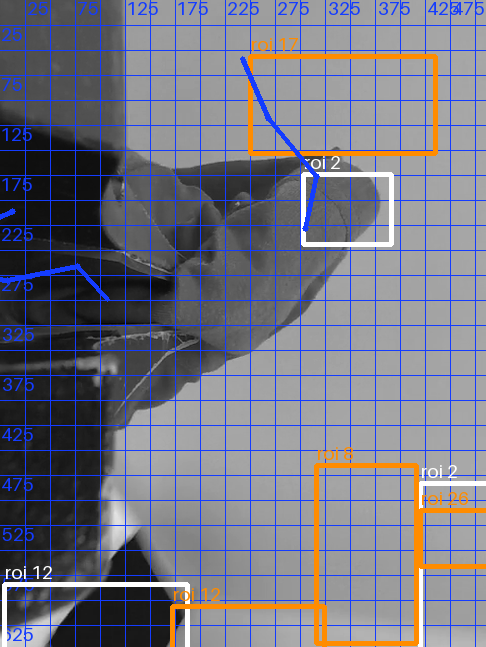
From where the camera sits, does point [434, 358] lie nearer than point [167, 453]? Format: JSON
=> {"result": true}
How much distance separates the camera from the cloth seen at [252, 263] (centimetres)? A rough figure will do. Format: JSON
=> {"result_cm": 14}
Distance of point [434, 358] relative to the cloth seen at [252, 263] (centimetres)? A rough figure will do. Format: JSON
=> {"result_cm": 44}
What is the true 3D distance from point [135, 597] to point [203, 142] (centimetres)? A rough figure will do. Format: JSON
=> {"result_cm": 87}
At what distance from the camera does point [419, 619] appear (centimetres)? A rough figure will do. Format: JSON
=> {"result_cm": 70}
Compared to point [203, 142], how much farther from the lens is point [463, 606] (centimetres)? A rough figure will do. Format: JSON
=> {"result_cm": 16}
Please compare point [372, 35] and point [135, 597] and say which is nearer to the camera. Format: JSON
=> {"result": "point [372, 35]"}
